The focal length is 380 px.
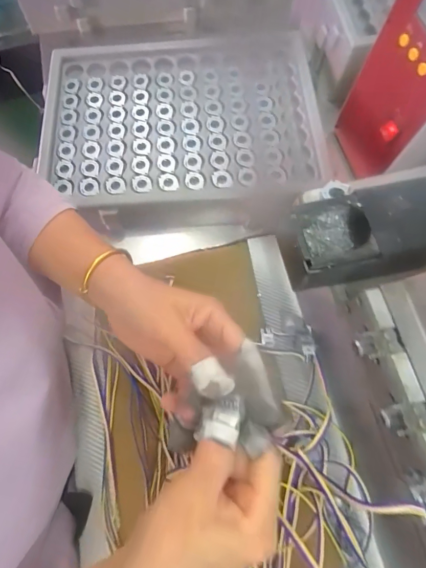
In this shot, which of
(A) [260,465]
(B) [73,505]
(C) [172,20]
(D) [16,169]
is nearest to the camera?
(A) [260,465]

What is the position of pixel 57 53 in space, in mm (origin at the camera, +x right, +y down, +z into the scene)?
(-252, -368, 531)

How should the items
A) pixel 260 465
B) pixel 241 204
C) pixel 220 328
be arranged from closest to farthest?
pixel 260 465
pixel 220 328
pixel 241 204

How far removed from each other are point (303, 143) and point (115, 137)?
10.43 inches

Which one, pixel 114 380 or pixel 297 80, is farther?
pixel 297 80

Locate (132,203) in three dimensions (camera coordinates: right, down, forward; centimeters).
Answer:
(-10.6, -10.4, 47.0)

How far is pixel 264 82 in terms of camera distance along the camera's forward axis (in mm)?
536

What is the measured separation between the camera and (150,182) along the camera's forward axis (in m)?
0.489

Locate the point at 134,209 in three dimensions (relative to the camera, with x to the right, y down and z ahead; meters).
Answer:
(-0.105, -0.098, 0.479)

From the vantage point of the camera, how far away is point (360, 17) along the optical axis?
1.731 ft

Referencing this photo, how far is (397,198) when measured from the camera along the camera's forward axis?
29.0 centimetres

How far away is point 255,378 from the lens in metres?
0.253

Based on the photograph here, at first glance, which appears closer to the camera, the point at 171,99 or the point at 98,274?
the point at 98,274

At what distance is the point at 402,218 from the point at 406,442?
14.8 cm

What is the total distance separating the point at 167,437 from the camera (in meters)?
0.398

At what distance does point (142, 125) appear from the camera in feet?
1.677

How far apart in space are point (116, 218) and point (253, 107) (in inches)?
10.20

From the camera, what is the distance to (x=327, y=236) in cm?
34.0

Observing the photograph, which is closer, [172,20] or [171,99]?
[171,99]

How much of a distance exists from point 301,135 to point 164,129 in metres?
0.195

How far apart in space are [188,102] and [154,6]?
22.9 centimetres

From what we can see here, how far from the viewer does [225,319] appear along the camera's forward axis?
27.2 centimetres

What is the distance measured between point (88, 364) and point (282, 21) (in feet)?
2.314
